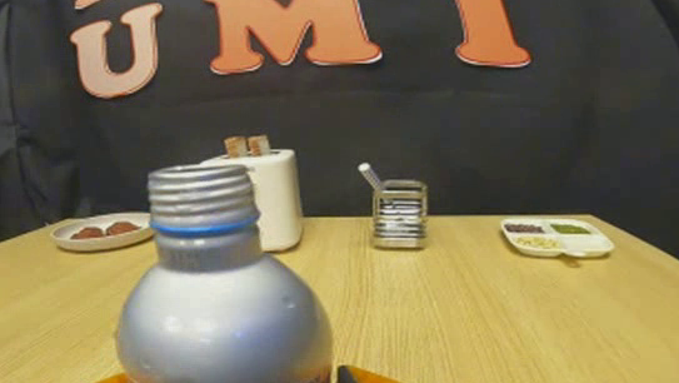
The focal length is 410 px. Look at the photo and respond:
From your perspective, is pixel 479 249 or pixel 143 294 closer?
pixel 143 294

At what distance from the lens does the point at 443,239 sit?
0.577 metres

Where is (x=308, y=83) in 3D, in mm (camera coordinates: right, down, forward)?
(-57, -269, 862)

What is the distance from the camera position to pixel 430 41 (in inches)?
31.95

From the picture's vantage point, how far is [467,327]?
32.2 cm

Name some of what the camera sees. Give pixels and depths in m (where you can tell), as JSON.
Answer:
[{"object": "divided white dish", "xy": [557, 237], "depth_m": 0.542}, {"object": "white holder", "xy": [273, 198], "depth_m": 0.563}, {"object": "silver metal bottle", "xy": [225, 331], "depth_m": 0.097}, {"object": "wooden table", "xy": [545, 343], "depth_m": 0.282}, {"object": "wire caddy", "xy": [398, 212]}]

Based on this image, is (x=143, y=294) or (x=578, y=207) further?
(x=578, y=207)

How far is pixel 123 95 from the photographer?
914mm

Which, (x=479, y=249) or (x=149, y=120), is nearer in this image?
(x=479, y=249)

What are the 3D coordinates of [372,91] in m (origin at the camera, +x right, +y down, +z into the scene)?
(0.077, -0.240, 0.850)

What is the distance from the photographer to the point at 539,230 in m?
0.573

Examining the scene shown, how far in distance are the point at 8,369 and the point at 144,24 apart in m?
0.948

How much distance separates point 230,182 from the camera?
0.348ft

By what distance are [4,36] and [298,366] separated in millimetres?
1358

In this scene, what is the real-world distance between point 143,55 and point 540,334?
101.9 cm

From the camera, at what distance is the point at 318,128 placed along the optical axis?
0.880 metres

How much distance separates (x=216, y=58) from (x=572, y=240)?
2.689ft

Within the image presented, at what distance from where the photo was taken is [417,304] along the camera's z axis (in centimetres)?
37.0
